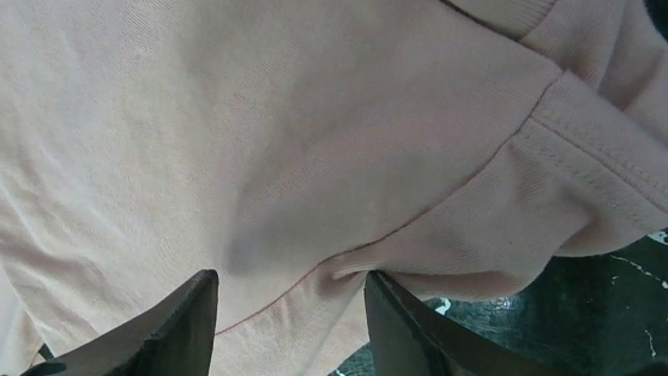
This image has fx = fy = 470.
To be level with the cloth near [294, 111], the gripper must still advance 2.4 centimetres.
